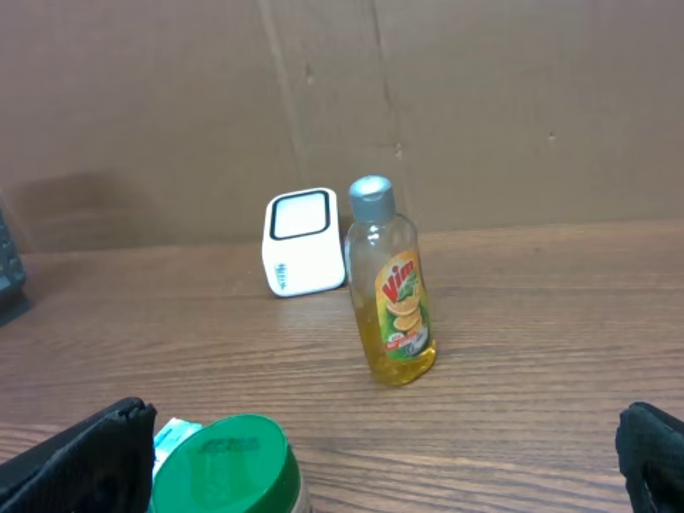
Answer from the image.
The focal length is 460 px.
What is the depth gap between the gripper fingertips and the yellow bottle at (381, 241), along the approach direction only?
1) 38.7 cm
2) 64.4 cm
3) 13.9 cm
4) 23.2 cm
Answer: 4) 23.2 cm
State the lateral offset of the yellow bottle at (381, 241) with respect to the gripper tips.
Answer: Left by 1.3 cm.
